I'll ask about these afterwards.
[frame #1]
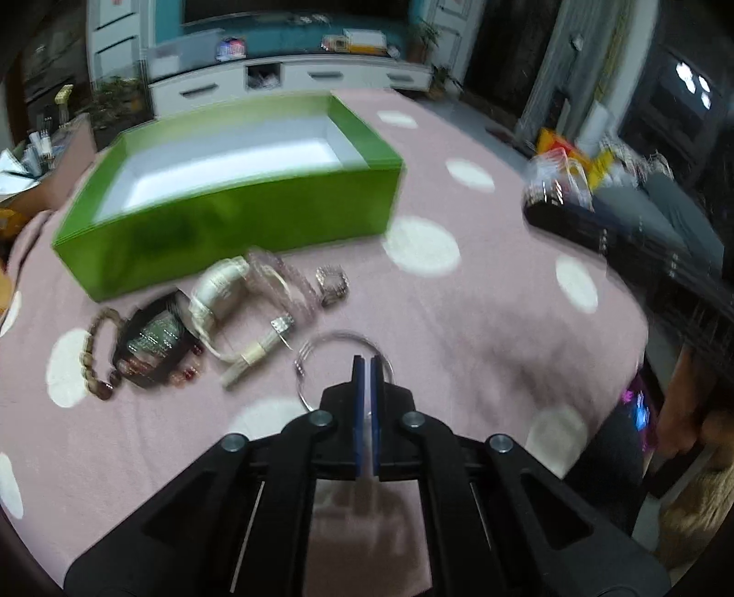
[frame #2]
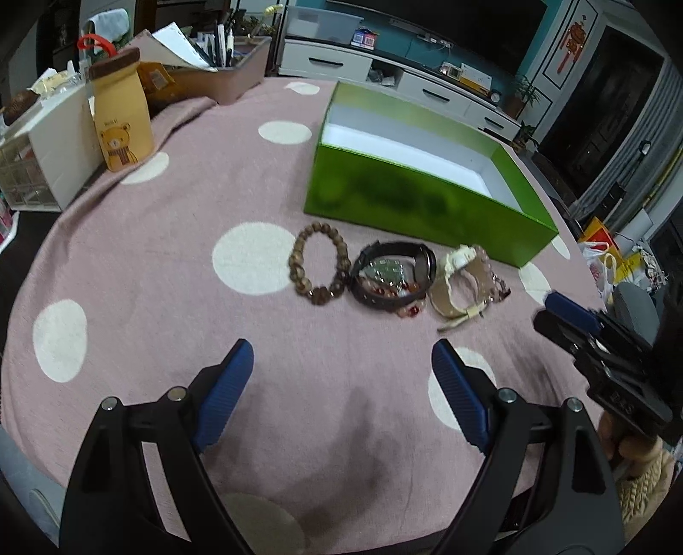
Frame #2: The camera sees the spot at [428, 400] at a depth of 165 mm.
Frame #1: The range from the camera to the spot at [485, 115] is 2179 mm.
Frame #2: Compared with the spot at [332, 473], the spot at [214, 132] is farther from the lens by 155 mm.
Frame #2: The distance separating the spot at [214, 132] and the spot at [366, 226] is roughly 237 mm.
